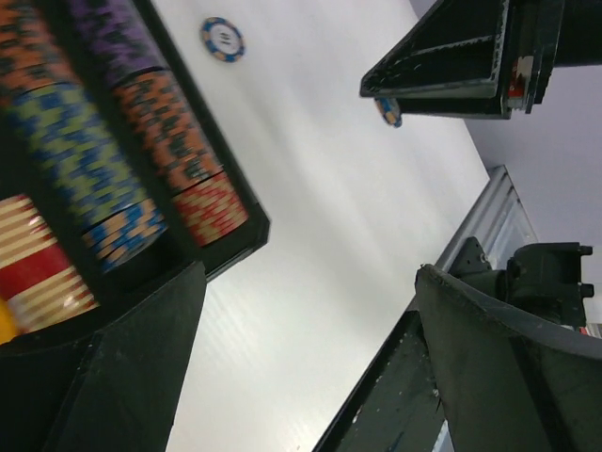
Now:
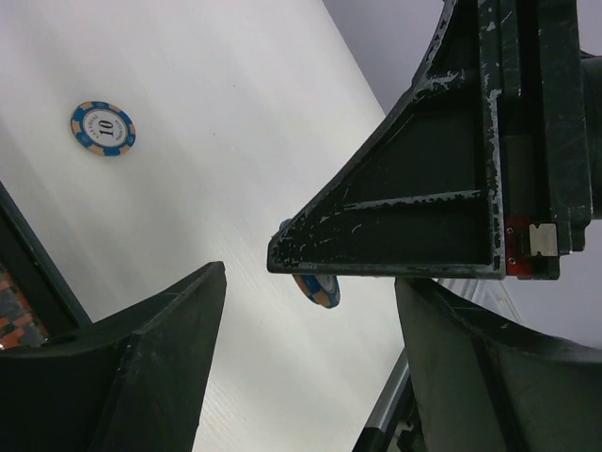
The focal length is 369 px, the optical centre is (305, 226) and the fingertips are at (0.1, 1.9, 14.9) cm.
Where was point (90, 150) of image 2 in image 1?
[215, 55]
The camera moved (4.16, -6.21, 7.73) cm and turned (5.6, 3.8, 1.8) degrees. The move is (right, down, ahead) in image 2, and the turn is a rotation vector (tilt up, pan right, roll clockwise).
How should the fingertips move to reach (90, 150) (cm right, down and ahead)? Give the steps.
In image 1: (215, 55)
Lens distortion: small
Corrected for the turn = (215, 55) rotated by (-5.6, -3.8, -1.8) degrees = (188, 98)
Shift in x = 188 - 90 = 98 px
Pixels from centre = 188 - 305 = -117 px
Depth = (focal length × move right - pixels from centre × move ahead) / shift = (369 × 4.16 - (-117) × 7.73) / 98 = (1535.04 - (-904.41)) / 98 = 2439.45 / 98 = 24.9 cm
Right of the camera ≈ -14.7 cm
Down from the camera ≈ -5.2 cm
From the fingertips = (right, down, depth) - fingertips = (-14.7, -5.2, 24.9) - (0.1, 1.9, 14.9) = (-14.8, -7.1, 10.0) cm
Between the fingers? no
